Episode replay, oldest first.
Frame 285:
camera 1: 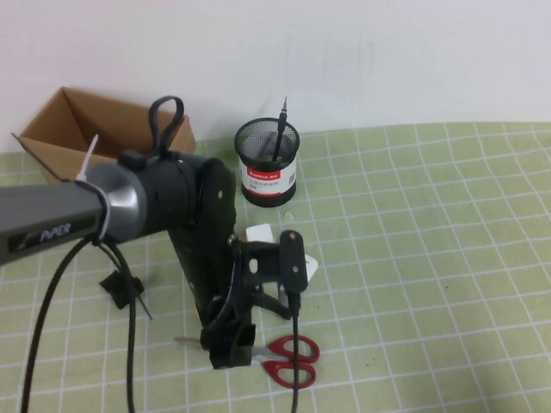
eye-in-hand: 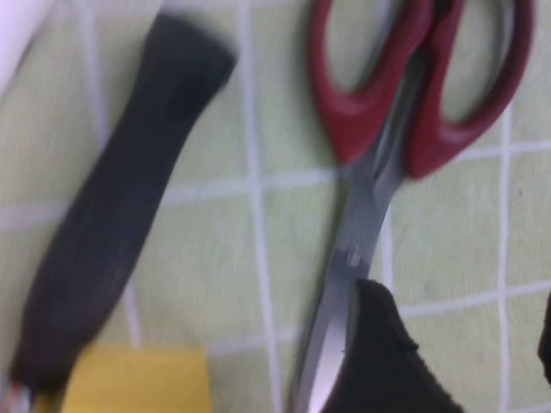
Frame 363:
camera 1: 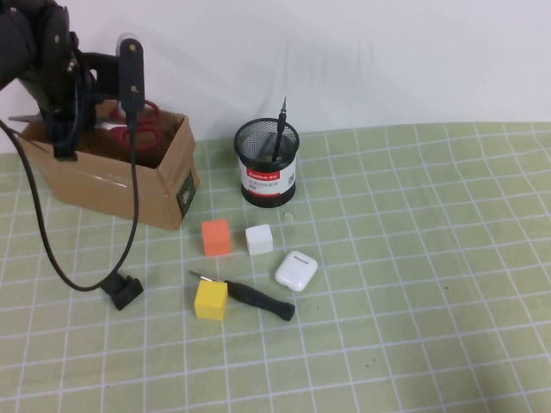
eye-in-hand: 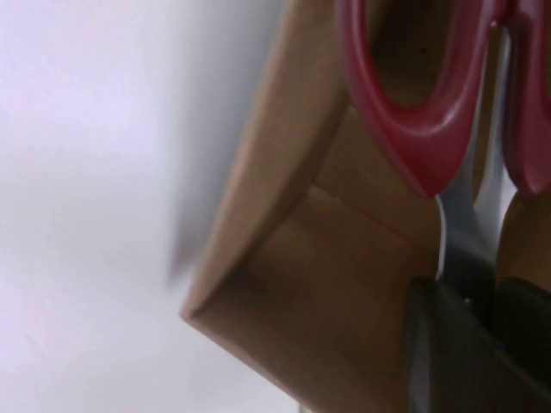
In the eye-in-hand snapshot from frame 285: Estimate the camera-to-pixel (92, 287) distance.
5.6 in.
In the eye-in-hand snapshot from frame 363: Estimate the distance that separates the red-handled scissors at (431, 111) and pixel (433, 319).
1.6 in.
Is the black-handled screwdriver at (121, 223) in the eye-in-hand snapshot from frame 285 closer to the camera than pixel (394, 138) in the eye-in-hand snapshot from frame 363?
No.
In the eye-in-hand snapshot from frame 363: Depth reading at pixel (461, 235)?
4.8 in.
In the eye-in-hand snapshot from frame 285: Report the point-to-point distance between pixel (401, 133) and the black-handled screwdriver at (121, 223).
3.4 in.
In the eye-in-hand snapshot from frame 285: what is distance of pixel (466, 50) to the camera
6.1 in.
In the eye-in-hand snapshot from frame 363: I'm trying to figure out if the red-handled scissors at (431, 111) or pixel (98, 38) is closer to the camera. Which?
The red-handled scissors at (431, 111).
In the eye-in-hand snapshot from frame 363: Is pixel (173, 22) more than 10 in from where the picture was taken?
No.
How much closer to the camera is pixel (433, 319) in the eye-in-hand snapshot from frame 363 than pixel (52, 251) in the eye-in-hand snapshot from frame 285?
1.8 in.
